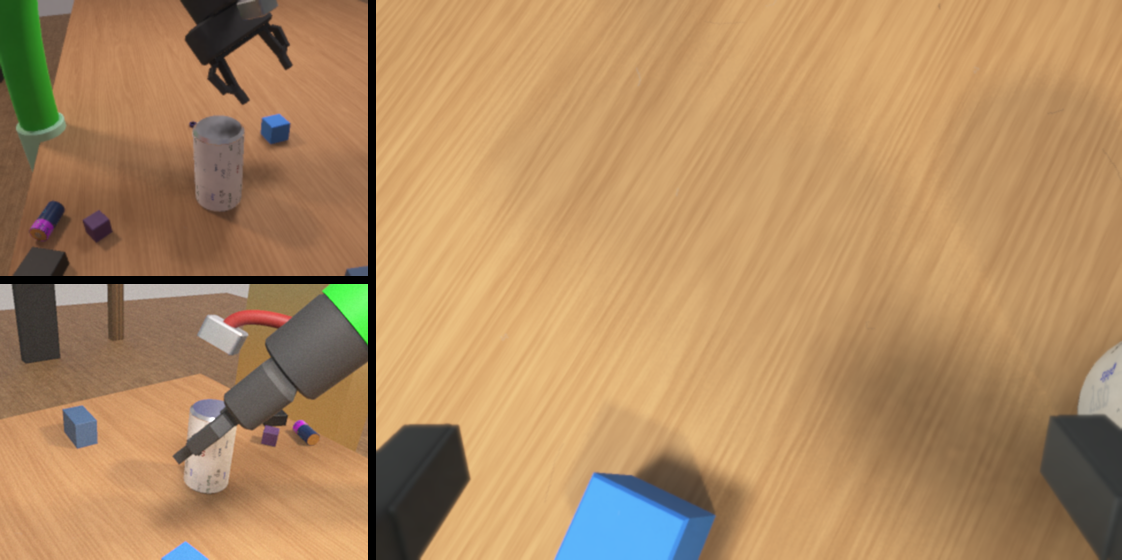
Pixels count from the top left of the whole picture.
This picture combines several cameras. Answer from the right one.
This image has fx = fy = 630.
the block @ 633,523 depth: 197 millimetres.
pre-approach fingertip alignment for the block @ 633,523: Left by 37 millimetres; down by 81 millimetres.
